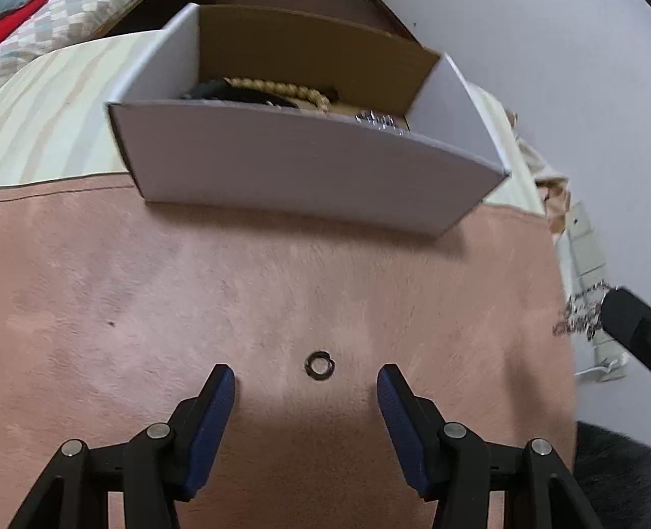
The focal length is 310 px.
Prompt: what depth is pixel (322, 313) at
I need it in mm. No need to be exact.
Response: About 150 millimeters.

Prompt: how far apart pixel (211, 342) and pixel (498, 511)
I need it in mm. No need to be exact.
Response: 204 millimeters

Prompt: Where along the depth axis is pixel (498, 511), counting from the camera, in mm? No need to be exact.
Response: Approximately 127 millimeters.

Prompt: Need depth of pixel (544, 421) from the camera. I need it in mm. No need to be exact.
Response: Maybe 161 millimeters.

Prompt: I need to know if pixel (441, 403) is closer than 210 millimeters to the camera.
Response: Yes.

